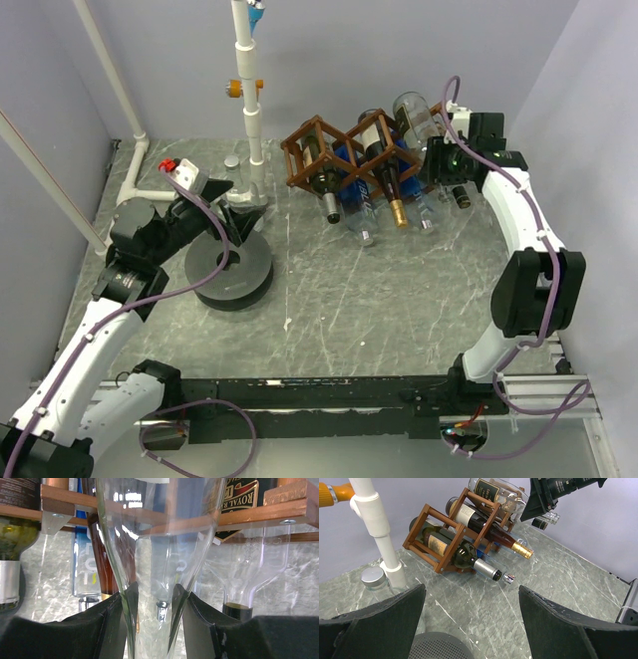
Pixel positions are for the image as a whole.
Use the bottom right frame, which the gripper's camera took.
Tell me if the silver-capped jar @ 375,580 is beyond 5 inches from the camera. yes
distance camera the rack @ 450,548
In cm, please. 36.9 centimetres
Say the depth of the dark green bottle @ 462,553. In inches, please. 16.0 inches
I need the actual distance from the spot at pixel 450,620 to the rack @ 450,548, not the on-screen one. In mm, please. 214 millimetres
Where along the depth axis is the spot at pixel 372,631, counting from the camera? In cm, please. 7.6 centimetres
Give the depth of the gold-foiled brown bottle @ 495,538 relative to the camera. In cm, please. 51.1 centimetres
